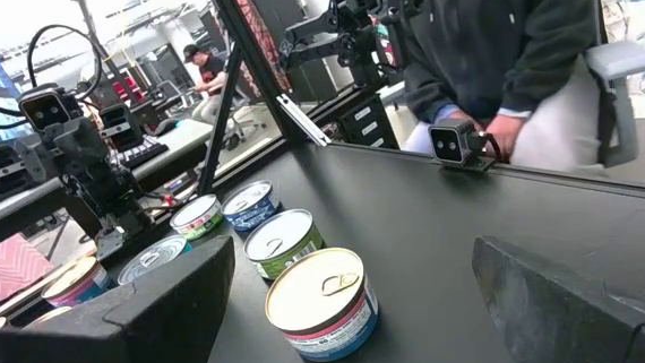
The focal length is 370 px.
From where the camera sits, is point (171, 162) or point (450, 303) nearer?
point (450, 303)

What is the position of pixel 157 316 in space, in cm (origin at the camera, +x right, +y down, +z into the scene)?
(-3.0, 2.4, 6.6)

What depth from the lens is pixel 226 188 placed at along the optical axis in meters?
0.721

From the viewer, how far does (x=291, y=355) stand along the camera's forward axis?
11.33 inches

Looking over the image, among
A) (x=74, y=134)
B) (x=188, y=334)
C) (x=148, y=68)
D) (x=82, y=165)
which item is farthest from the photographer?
(x=148, y=68)

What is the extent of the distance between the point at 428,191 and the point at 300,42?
693 mm

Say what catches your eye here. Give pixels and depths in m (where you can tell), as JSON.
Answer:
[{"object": "person", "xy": [524, 48]}, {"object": "gold-lidded can", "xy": [321, 302], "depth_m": 0.267}]

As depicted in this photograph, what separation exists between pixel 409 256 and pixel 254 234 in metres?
0.183

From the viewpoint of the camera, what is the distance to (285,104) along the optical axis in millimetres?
737

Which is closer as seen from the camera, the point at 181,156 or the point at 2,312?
the point at 2,312

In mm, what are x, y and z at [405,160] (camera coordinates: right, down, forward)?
(110, -28, 485)

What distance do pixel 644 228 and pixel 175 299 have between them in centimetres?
31.3

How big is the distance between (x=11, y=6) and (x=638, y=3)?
15.436ft

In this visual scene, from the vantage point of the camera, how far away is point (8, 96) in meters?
1.087

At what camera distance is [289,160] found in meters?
0.691

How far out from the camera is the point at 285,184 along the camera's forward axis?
595 mm

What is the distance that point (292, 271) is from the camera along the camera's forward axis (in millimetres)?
313

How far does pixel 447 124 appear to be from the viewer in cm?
41.5
